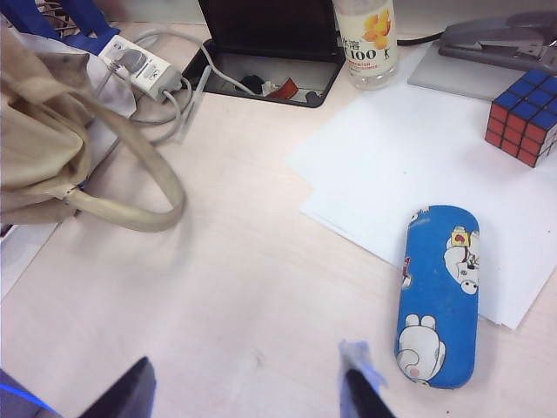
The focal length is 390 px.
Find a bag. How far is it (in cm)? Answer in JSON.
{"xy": [47, 112], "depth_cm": 45.0}
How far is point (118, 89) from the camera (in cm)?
64.1
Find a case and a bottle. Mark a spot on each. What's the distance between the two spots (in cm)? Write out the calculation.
Case: at (438, 309), depth ~ 32.6 cm
Bottle: at (366, 21), depth ~ 44.1 cm
Offset across the image ~ 29.2 cm
Depth offset = 44.1 - 32.6 = 11.5 cm
Total distance = sqrt(offset across the image**2 + depth offset**2) = sqrt(29.2**2 + 11.5**2) = 31.4 cm
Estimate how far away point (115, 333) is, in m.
0.443
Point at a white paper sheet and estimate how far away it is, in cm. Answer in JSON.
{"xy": [405, 150], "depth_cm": 45.8}
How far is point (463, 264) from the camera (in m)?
0.340
